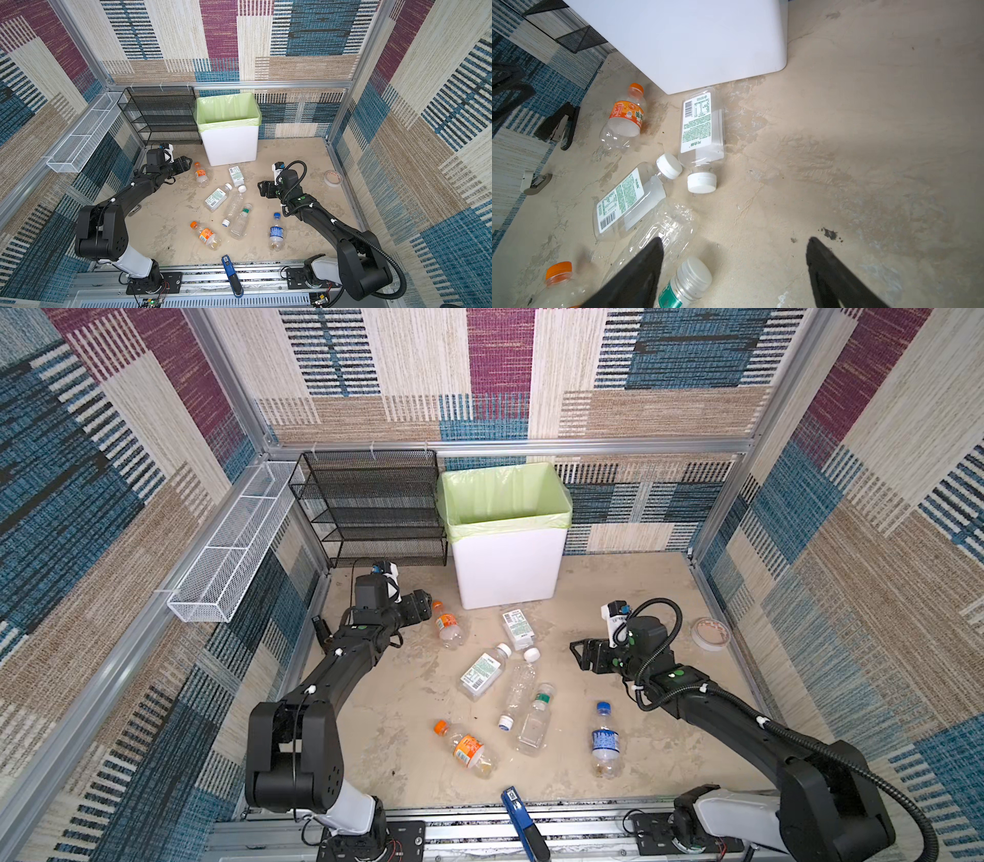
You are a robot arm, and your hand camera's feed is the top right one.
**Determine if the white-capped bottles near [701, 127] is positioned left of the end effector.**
yes

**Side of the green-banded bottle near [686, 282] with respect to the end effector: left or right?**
left

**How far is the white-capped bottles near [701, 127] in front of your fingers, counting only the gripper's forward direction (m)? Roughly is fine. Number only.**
0.19

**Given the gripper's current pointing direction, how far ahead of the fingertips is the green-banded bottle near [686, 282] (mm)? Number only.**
48

